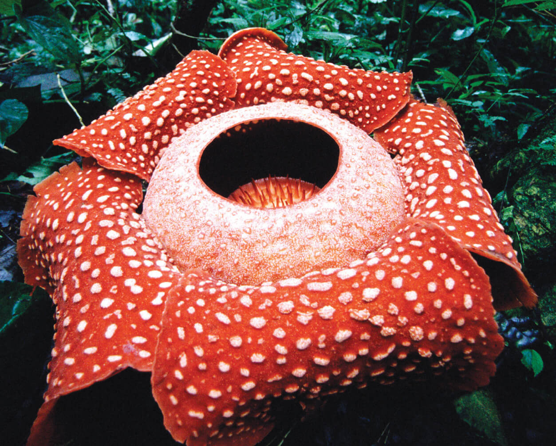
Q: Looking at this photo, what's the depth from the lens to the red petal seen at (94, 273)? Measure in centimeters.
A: 55.0 cm.
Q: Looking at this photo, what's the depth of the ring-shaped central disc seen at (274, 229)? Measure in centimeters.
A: 57.6 cm.
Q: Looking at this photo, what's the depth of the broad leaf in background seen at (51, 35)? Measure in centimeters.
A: 70.4 cm.
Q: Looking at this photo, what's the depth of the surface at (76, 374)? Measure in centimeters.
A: 47.8 cm.
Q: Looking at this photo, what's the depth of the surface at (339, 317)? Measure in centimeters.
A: 48.3 cm.
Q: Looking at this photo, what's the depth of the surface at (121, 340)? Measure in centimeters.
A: 49.2 cm.
